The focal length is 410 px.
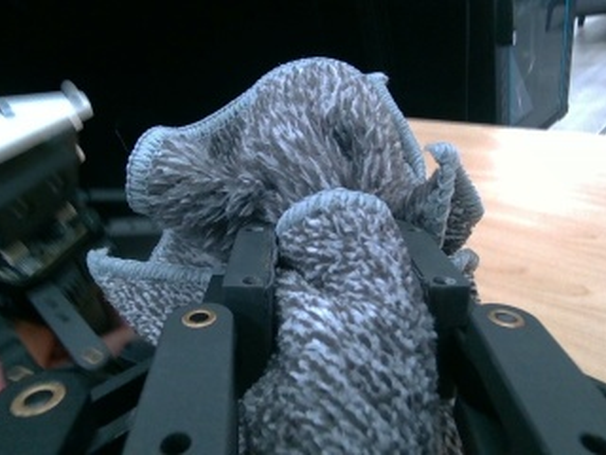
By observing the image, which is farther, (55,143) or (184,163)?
(55,143)

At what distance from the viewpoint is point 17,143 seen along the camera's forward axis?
0.150 m

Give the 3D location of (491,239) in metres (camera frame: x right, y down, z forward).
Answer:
(0.160, 0.010, 0.352)

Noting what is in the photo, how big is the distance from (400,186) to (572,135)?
1.499 ft

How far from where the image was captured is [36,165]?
0.160m

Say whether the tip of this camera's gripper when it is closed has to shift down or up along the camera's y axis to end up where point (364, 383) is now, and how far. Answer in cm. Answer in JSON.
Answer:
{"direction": "down", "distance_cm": 1.9}

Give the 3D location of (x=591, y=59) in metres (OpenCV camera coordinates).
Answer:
(1.641, -0.953, 2.354)

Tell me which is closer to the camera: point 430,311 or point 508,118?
point 430,311

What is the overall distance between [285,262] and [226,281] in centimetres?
1.7

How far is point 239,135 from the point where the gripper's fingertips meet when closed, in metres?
0.040

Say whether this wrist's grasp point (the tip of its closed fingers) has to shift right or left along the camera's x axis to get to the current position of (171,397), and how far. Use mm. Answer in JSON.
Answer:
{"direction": "left", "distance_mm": 23}

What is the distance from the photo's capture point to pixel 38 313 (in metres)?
0.160

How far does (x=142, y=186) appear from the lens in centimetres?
10.4

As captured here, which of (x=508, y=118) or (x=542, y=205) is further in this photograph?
(x=508, y=118)

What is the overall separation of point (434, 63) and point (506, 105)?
0.311 meters

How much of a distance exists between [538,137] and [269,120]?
473 mm

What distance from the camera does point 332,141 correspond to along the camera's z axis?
105mm

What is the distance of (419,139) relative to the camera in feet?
1.842

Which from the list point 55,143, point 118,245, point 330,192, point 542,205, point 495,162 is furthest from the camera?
point 495,162

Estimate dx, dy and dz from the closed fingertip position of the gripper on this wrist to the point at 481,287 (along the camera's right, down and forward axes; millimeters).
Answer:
(127, 38, 197)

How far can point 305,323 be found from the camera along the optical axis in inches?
2.90

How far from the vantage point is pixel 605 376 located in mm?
230

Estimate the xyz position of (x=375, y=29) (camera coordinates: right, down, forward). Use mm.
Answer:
(239, -648, 1347)

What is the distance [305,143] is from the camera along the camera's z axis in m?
0.104

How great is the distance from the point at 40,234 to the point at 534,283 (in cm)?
30.9

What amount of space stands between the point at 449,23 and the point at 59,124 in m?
1.330

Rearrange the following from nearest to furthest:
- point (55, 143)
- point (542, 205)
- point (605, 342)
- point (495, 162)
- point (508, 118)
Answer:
point (55, 143) → point (605, 342) → point (542, 205) → point (495, 162) → point (508, 118)
